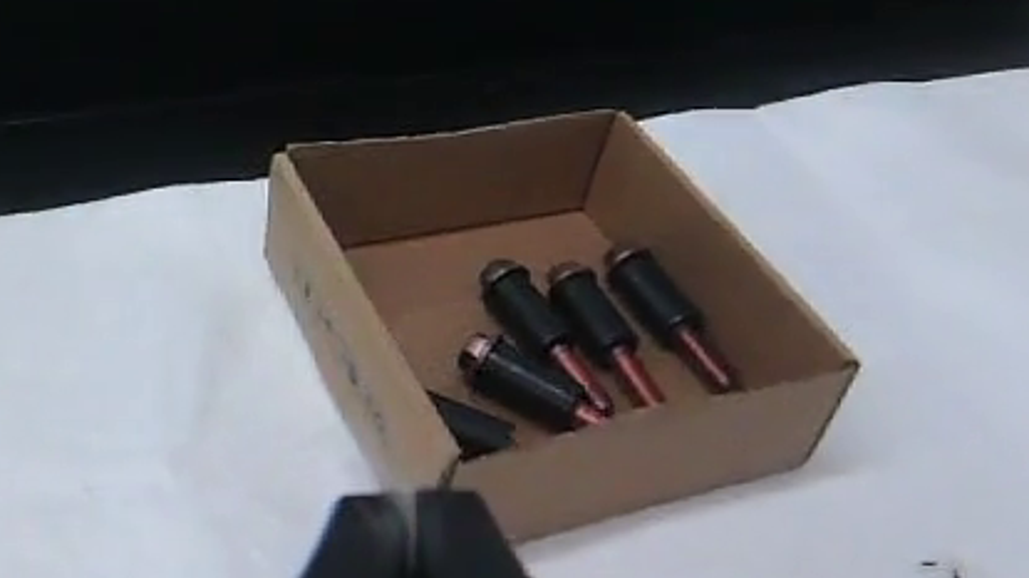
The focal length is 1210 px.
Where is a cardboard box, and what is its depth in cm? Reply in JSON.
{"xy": [383, 236], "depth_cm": 50.3}
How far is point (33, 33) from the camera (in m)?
0.549
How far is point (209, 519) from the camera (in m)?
0.382
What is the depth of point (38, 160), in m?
0.513
